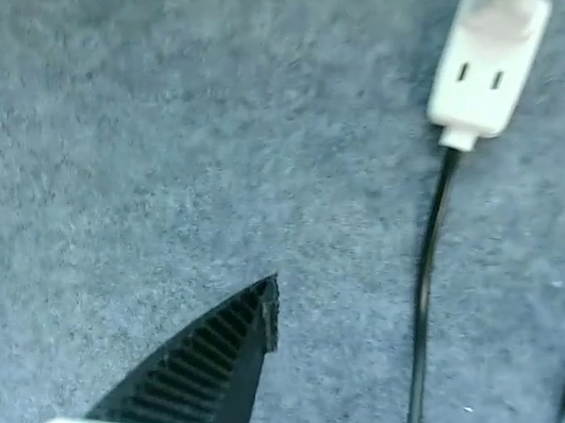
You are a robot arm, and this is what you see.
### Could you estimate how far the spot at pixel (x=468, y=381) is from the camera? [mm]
194 millimetres.

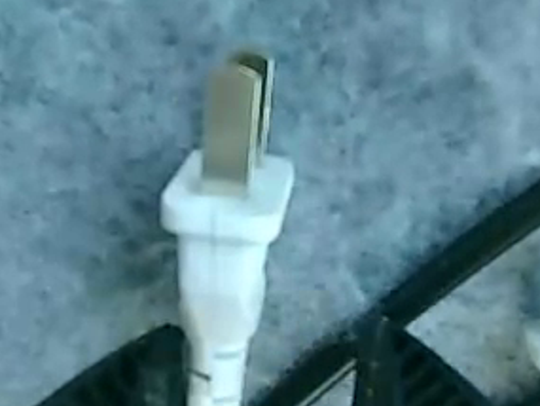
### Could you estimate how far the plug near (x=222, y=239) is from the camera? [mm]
105 millimetres.

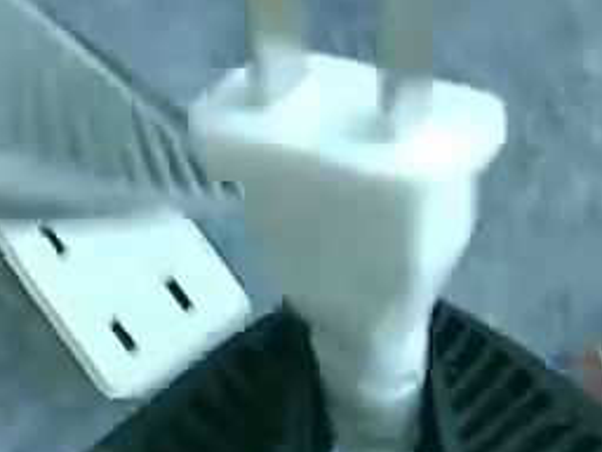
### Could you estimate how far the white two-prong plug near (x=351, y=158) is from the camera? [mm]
94 millimetres.

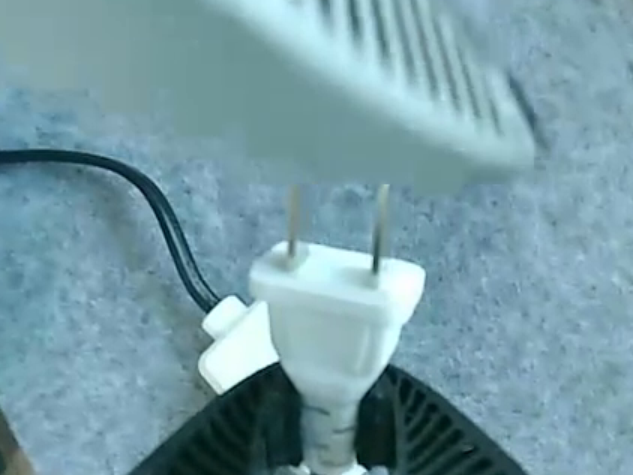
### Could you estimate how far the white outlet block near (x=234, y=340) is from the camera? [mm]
170 millimetres.

